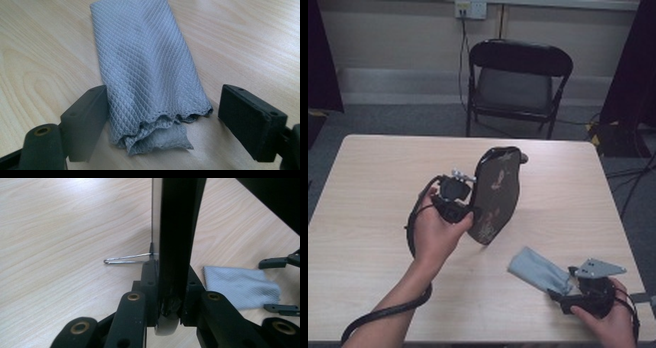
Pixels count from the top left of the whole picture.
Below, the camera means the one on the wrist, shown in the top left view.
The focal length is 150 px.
If you measured straight from the spot at (275, 124) to the grey cloth located at (148, 71) with a ruler, what would you get?
0.065 m
How far does the spot at (200, 157) sit from the spot at (155, 94)?
0.047 m
nearer the camera? the spot at (50, 73) or the grey cloth located at (148, 71)
the grey cloth located at (148, 71)
